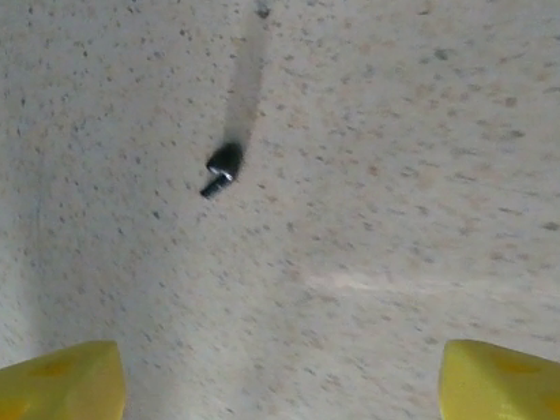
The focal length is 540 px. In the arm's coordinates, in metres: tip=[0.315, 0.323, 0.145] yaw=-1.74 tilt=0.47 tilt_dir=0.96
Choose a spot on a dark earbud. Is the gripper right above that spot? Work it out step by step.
Dark earbud: pixel (221, 168)
Where the gripper would land: (418, 175)
Gap right in the picture ≈ -0.082 m
Gap up in the picture ≈ -0.002 m
Picture right, in the arm's axes = (cos(yaw), sin(yaw)) = (cos(-1.74), sin(-1.74)) = (-0.168, -0.986)
Picture up, in the arm's axes = (-sin(yaw), cos(yaw)) = (0.986, -0.168)
Move = gap right × picture right + gap up × picture up = -0.082 × (-0.168, -0.986) + (-0.002) × (0.986, -0.168) = (0.012, 0.081) m
Target = tip + move = (0.315, 0.323) + (0.012, 0.081) = (0.327, 0.404) m
Distance to move = √(0.012² + 0.081²) = 0.082 m
Lined up (within 0.02 m)? 0.082 ≥ 0.02, so no
